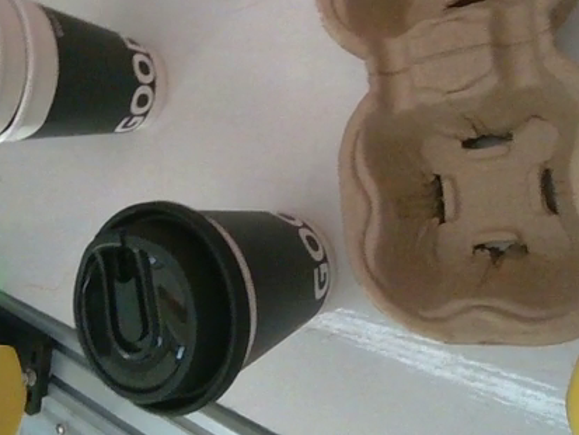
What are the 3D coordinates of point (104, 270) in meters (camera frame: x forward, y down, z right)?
(0.228, 0.021, -0.076)

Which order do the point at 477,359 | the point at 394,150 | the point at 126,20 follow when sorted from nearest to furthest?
1. the point at 394,150
2. the point at 477,359
3. the point at 126,20

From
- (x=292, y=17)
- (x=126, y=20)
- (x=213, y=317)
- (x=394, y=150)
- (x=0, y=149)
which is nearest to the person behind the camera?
(x=213, y=317)

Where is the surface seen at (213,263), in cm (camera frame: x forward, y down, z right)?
(21.7, 1.8, -3.0)

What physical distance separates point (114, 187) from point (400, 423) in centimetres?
25.1

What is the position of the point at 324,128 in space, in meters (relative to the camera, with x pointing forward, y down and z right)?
(0.308, -0.050, 0.020)

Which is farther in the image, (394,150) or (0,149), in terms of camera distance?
(0,149)

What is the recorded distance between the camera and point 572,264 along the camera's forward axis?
0.210m

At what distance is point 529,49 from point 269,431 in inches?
10.43

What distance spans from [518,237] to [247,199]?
0.164 meters

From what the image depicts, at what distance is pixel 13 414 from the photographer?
9.5 cm

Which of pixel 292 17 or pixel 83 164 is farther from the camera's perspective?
pixel 83 164

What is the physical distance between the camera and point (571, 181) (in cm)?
19.2

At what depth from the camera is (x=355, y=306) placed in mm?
308

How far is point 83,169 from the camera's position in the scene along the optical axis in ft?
1.381

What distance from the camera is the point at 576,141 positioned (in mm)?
188

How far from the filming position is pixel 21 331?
0.463 metres

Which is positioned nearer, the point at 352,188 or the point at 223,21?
the point at 352,188

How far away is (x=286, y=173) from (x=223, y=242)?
0.111 metres

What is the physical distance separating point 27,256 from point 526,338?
0.410 m

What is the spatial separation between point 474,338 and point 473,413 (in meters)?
0.092

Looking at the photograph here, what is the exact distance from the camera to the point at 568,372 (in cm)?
25.3

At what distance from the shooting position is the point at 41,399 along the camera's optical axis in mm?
467
